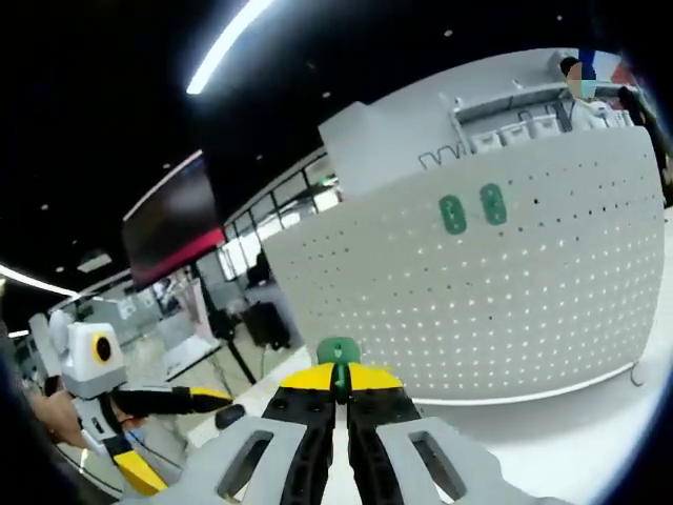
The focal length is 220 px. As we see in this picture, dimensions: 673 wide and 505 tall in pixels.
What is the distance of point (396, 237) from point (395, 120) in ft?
9.12

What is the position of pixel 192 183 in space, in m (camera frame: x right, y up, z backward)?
(-0.490, 0.253, -0.589)

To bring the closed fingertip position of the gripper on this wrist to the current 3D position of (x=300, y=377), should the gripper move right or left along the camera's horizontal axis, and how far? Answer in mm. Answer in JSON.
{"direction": "left", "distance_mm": 29}

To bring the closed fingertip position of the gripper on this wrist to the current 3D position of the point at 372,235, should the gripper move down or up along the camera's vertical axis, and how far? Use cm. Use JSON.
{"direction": "up", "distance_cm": 8.8}

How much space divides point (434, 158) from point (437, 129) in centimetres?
37.7

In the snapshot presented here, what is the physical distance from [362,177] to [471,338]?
2757 mm

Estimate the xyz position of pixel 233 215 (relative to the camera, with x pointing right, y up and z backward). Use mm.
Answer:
(-2868, 1205, -5426)

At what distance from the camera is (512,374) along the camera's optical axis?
0.22 meters

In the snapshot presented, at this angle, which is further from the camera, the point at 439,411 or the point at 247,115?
the point at 247,115

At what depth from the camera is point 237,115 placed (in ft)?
6.62

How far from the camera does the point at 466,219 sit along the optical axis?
0.713ft

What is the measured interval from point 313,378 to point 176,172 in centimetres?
83.8

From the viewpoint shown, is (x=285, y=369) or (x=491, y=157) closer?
(x=491, y=157)

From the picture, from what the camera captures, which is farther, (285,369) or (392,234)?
(285,369)

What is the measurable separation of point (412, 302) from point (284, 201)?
15.046 ft

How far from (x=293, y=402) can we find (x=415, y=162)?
2.81m

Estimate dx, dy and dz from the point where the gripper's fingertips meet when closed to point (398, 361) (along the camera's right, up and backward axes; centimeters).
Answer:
(8.4, -11.3, -20.7)

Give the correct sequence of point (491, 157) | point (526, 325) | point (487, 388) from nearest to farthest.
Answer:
1. point (491, 157)
2. point (526, 325)
3. point (487, 388)

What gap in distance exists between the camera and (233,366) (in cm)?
238.0

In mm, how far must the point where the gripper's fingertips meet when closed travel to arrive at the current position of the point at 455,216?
184

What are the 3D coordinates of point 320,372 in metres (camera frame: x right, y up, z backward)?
(-0.009, -0.052, -0.093)

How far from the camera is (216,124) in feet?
6.54

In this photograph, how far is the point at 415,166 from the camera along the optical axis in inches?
95.68

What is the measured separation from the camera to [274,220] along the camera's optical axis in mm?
4785

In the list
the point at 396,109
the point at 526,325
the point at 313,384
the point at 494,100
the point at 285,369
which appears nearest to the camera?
the point at 313,384

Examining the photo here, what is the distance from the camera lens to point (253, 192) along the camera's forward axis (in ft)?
15.00

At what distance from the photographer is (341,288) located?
0.35 meters
